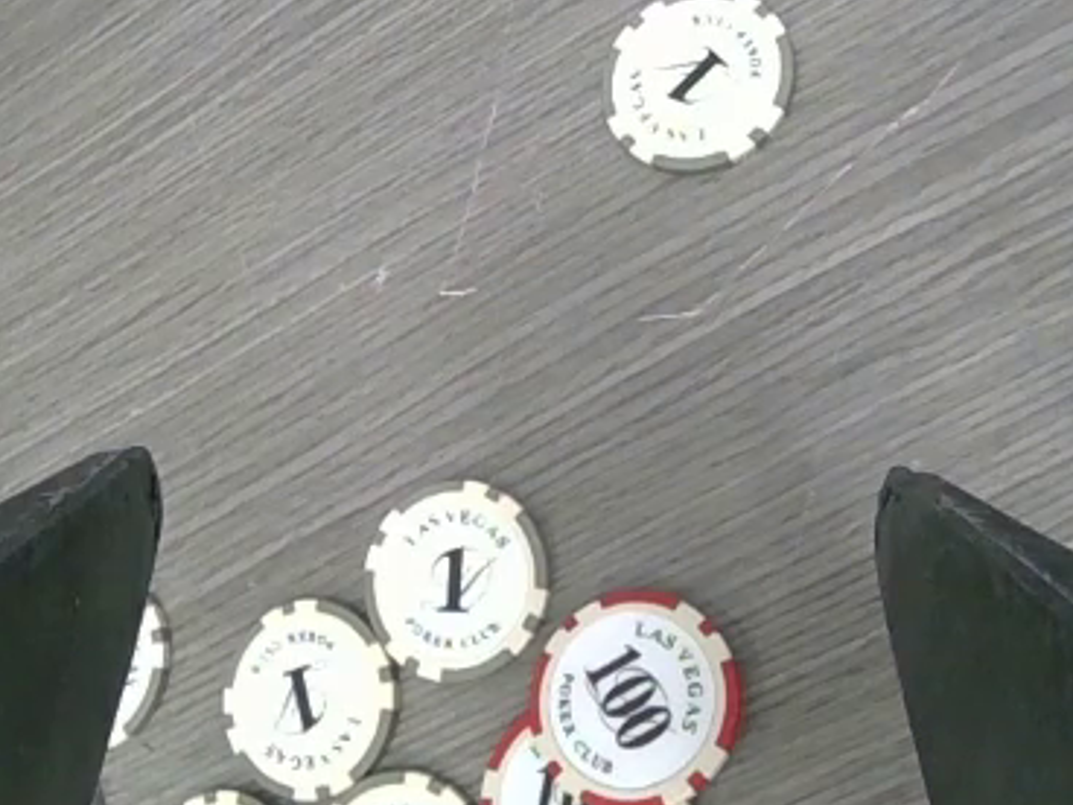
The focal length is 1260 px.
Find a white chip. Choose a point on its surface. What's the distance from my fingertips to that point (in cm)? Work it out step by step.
Where the fingertips would meet: at (505, 494), depth ≈ 14.9 cm
White chip: at (459, 593), depth ≈ 25.1 cm
Ahead = object depth − fingertip depth = 25.1 − 14.9 = 10.2 cm
Right of the fingertips ≈ -1.1 cm
Down from the fingertips ≈ 3.1 cm
Straight-line distance = √(ahead² + right² + down²) = √(10.2² + (-1.1)² + 3.1²) = 10.7 cm
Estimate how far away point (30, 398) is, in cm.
30.4
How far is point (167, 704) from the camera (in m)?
0.272
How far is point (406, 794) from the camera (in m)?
0.245
